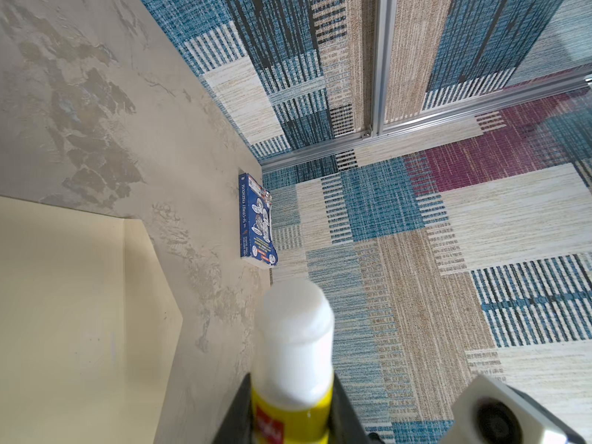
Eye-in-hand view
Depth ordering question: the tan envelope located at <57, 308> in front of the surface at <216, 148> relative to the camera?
yes

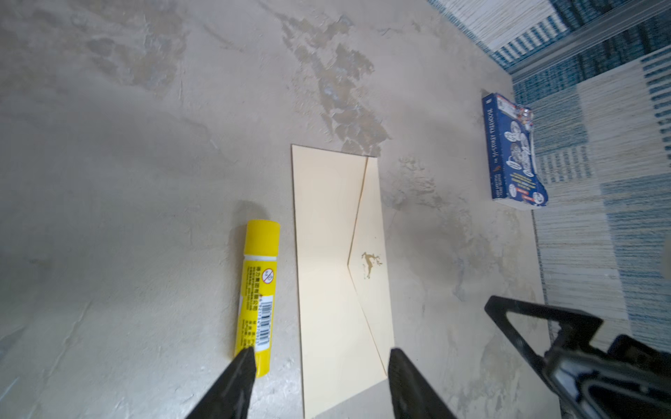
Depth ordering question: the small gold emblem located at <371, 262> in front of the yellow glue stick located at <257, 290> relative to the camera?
no

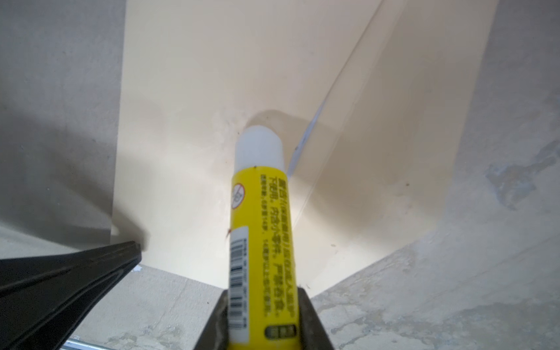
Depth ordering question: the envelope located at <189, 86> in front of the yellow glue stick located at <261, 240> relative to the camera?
no

